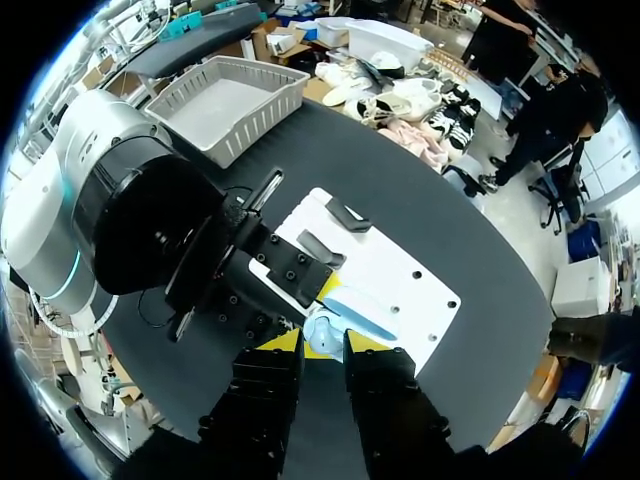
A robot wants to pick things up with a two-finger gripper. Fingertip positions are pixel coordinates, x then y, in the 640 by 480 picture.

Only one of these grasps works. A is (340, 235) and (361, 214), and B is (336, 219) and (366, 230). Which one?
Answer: A

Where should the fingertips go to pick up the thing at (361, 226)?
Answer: [[336, 231], [354, 210]]

